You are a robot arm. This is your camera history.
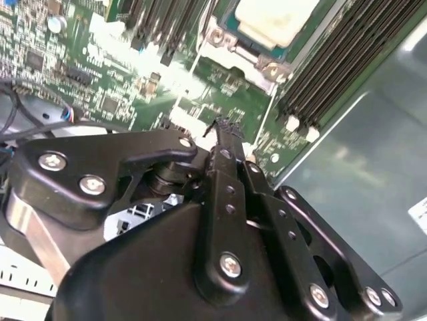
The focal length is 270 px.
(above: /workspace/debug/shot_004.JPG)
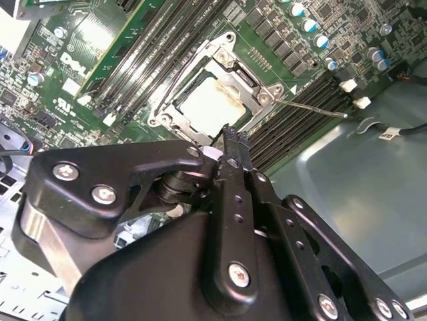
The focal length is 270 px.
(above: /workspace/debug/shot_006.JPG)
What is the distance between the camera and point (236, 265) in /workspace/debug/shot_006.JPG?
64 mm
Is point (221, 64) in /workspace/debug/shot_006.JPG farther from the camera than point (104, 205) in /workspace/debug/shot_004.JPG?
Yes
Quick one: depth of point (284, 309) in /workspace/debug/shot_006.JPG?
67 mm
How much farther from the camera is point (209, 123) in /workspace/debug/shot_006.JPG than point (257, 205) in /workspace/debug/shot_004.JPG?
121 mm
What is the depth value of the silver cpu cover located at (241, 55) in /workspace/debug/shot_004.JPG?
182 mm
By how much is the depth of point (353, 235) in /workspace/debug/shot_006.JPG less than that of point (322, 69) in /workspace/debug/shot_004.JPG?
25 mm
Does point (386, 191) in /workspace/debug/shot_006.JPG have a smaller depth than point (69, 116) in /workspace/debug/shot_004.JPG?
Yes
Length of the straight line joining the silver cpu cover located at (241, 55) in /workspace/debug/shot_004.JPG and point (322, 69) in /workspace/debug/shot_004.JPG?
60 mm
